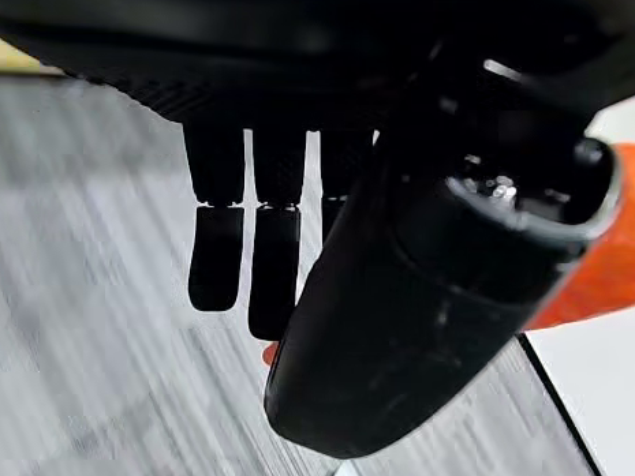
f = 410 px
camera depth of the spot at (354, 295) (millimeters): 64
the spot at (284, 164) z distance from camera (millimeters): 145
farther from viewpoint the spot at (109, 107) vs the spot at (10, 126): spot at (109, 107)
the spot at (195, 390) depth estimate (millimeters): 751
